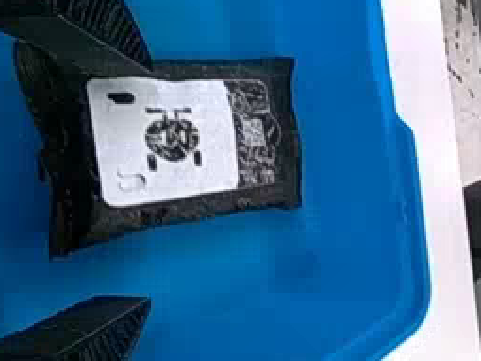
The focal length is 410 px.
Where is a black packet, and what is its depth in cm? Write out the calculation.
Pixel: (182, 154)
Edges: (44, 148), (291, 102)
Span in the image = √((291 − 44)² + (148 − 102)²) = 251 px
Physical span ≈ 12.8 cm
Distance = focal length × physical span / span in the image = 410 × 12.8 / 251 = 20.9 cm
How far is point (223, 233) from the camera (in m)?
0.243
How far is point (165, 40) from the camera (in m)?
0.219
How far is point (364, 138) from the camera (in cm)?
23.6
